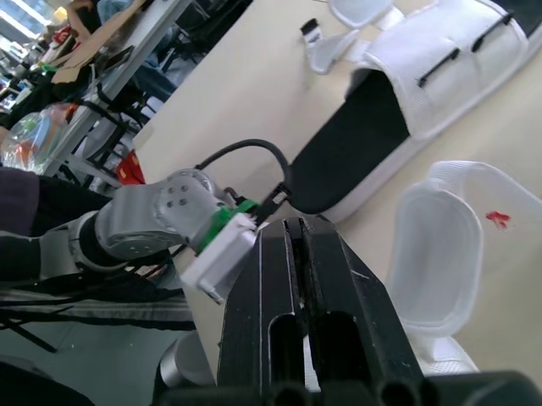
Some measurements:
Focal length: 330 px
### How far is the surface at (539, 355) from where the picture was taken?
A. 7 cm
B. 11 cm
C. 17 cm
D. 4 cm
C

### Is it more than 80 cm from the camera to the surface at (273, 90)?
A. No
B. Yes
A

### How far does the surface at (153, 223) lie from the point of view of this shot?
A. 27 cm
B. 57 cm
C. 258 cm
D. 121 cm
A

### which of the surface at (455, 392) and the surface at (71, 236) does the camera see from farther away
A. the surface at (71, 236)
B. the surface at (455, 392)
A

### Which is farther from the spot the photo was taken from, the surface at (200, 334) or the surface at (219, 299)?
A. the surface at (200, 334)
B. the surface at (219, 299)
A

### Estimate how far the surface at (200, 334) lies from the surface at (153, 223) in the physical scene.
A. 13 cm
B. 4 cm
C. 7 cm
A

